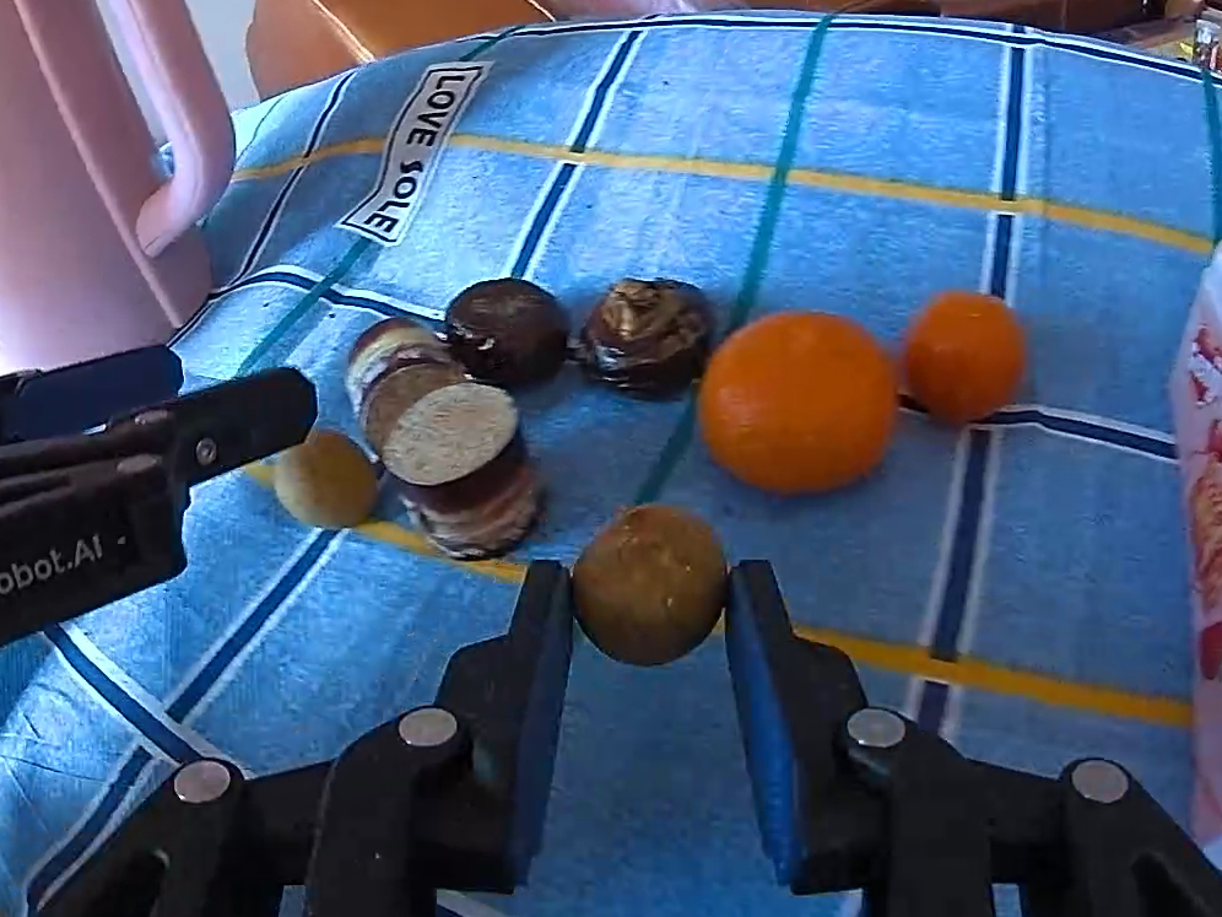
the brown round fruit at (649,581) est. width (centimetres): 2.3
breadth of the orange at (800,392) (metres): 0.045
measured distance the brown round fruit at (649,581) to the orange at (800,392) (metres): 0.069
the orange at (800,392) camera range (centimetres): 16.4
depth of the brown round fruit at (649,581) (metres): 0.110
